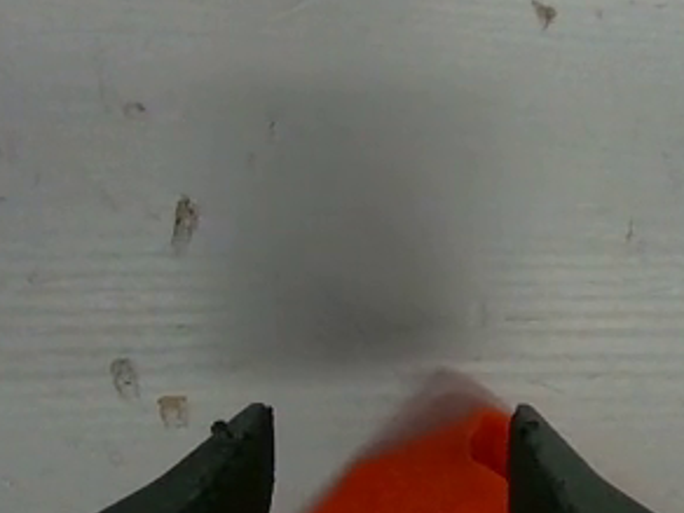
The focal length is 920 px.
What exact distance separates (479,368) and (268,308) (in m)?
0.041

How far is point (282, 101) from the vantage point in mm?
155

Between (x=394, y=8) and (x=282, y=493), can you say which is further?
(x=282, y=493)

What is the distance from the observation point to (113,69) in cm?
15.3

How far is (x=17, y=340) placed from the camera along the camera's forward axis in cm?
16.9

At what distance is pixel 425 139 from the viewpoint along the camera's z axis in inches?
6.16

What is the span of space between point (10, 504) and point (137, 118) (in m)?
0.081

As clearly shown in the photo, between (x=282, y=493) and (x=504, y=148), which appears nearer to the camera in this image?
(x=504, y=148)

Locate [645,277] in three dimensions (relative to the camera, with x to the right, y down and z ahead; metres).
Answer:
(0.056, 0.004, 0.164)

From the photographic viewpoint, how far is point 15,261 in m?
0.164

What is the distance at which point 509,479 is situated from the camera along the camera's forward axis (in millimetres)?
169

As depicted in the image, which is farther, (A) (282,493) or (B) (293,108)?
(A) (282,493)

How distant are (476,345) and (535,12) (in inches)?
2.37

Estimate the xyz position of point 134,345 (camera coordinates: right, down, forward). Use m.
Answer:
(-0.037, 0.016, 0.170)

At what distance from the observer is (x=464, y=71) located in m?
0.153

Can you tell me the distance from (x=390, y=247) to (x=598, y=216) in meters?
0.038

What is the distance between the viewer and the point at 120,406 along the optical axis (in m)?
0.174

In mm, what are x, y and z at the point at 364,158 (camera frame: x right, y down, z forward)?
(4, -17, 158)

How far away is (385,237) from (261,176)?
0.078 feet

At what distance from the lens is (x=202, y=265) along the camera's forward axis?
6.47 inches
